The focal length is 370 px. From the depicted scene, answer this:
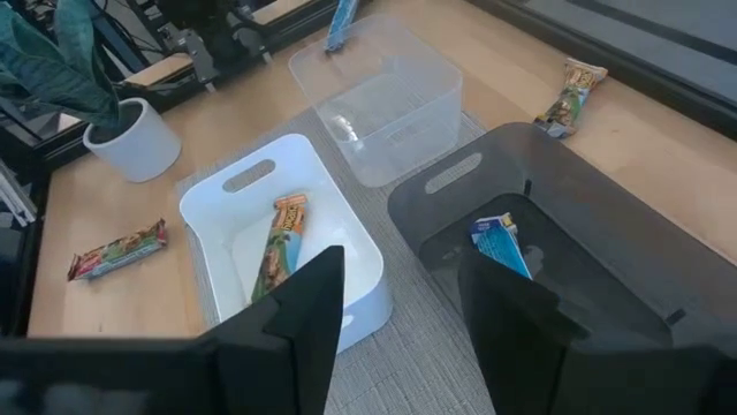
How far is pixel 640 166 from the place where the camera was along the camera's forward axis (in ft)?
1.132

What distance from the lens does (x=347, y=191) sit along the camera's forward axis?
41.9 centimetres

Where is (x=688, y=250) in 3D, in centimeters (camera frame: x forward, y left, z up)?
(22.4, -19.3, -2.8)

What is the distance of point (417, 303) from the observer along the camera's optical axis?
1.060ft

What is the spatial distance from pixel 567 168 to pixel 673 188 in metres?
0.120

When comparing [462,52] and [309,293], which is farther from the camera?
[462,52]

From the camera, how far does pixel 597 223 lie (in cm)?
28.4

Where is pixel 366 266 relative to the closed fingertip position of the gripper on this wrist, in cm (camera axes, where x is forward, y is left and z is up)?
(24.0, 1.3, -3.9)

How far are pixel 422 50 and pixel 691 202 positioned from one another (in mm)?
304

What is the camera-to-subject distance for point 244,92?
1.956 ft

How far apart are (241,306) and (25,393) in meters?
0.335

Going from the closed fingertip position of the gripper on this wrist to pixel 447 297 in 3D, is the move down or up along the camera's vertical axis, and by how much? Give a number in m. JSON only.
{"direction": "down", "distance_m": 0.061}

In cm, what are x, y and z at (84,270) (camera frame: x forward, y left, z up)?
(43.2, 33.3, -7.6)

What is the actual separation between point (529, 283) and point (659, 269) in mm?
236

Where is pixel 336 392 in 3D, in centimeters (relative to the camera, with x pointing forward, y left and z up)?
(29.7, 2.6, -14.9)

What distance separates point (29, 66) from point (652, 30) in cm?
215.3

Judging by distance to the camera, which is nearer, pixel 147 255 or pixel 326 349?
pixel 326 349

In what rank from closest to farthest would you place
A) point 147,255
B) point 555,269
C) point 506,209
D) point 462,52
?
point 555,269, point 506,209, point 147,255, point 462,52

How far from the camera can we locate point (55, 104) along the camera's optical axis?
42.0 centimetres

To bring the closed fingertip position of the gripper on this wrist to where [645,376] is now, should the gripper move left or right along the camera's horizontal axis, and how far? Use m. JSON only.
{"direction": "right", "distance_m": 0.023}

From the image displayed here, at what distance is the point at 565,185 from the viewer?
297 mm

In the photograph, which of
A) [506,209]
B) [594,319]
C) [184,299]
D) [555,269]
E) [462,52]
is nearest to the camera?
[594,319]

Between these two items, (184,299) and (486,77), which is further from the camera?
(486,77)

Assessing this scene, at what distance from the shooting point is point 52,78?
15.49 inches

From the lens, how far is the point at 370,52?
568 millimetres

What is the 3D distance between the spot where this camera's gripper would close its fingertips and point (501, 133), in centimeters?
23.8

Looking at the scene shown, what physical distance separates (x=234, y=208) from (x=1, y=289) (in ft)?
1.121
